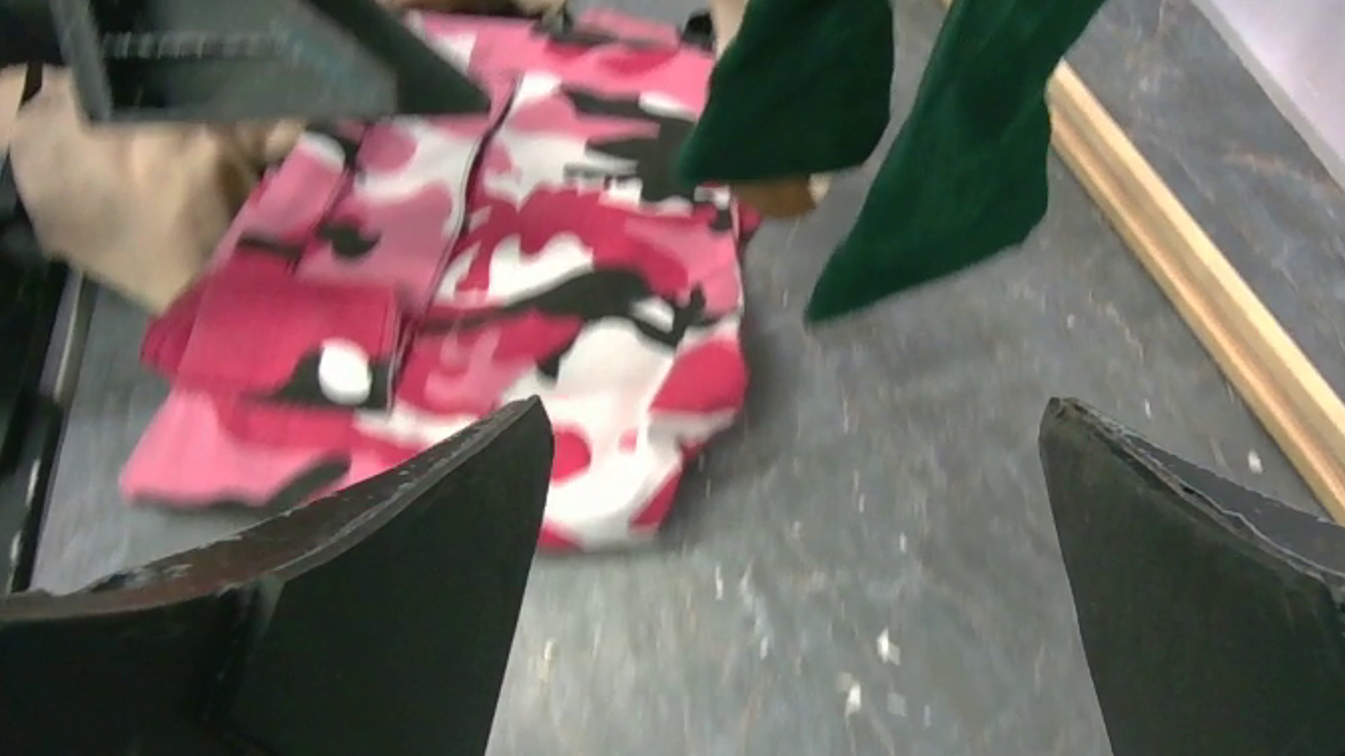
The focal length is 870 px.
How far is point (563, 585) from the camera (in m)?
0.376
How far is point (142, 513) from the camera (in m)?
0.387
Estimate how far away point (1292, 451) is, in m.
0.412
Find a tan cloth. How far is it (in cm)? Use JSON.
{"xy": [134, 190], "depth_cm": 43.3}
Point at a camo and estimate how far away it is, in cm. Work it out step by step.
Pixel: (475, 264)
Edges: (224, 243), (742, 300)
Size in pixels = sqrt((742 - 224)^2 + (300 - 243)^2) = 521 px
Real size ≈ 25.3 cm
Distance from the camera = focal length * real size / size in pixels = 870 * 25.3 / 521 = 42.2 cm
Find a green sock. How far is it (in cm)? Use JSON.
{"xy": [958, 196], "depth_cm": 21.7}
